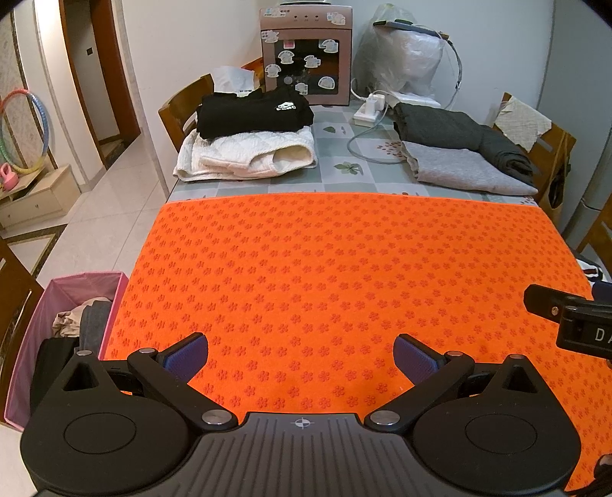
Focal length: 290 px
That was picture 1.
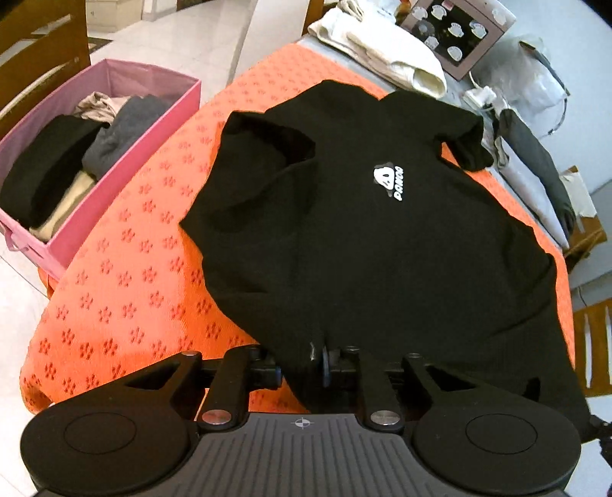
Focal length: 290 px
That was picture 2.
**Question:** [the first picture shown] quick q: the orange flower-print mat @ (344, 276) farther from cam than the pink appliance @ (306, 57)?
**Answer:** No.

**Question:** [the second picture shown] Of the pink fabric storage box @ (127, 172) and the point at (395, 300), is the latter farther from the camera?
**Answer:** No.

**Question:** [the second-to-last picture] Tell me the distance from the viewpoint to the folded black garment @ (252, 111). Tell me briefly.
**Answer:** Roughly 20.3 inches.

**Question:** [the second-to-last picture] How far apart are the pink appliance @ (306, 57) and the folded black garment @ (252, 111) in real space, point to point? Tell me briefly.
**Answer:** Just about 15.5 inches.

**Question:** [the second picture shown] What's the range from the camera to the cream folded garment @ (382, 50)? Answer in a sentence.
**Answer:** I'd estimate 15.5 inches.

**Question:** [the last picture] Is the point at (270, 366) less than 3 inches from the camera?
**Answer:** No.

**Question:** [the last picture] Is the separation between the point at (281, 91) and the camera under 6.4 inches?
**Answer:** No.

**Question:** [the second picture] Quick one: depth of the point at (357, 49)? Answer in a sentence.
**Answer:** It's 16.4 inches away.

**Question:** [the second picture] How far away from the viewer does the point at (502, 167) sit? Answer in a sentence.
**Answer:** The camera is 18.8 inches from the point at (502, 167).

